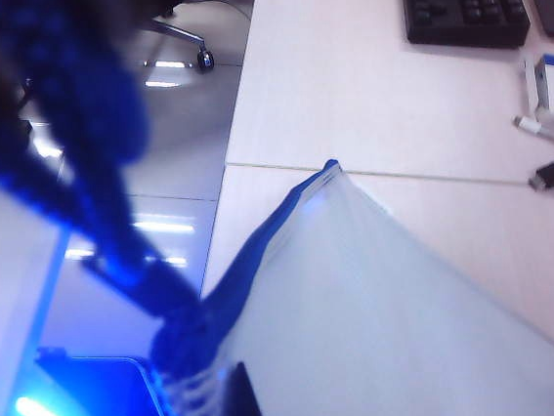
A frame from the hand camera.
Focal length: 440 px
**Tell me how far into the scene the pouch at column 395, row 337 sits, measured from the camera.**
34.0 cm.

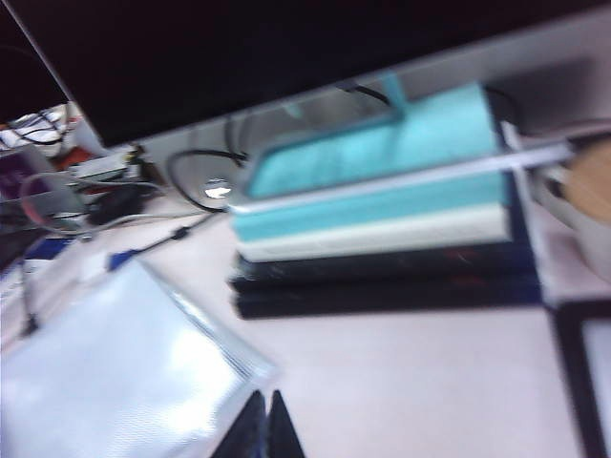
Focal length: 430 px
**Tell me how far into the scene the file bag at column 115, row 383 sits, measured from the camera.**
44.9 cm.

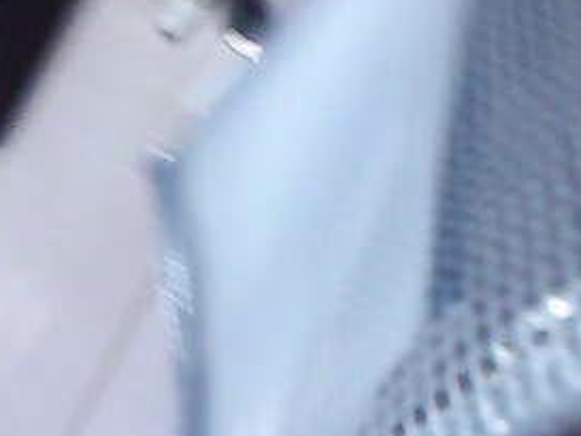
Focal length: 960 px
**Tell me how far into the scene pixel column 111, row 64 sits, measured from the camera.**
51.4 cm.

